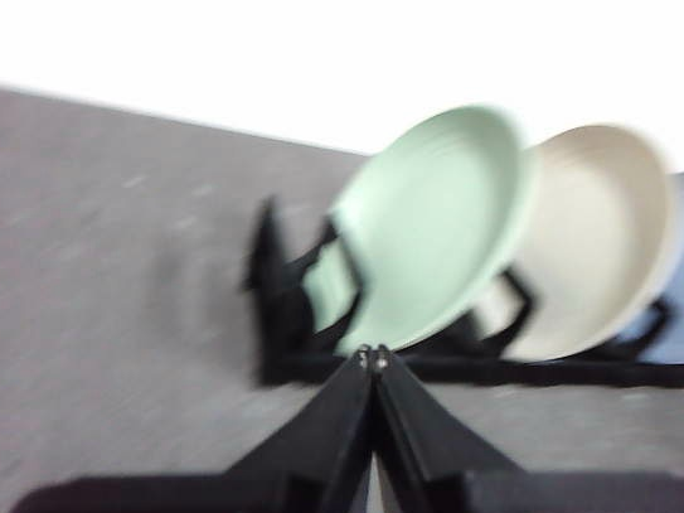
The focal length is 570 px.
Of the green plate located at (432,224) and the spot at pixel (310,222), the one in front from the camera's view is the green plate located at (432,224).
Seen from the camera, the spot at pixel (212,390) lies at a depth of 14.1 inches.
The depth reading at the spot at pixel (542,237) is 19.0 inches.
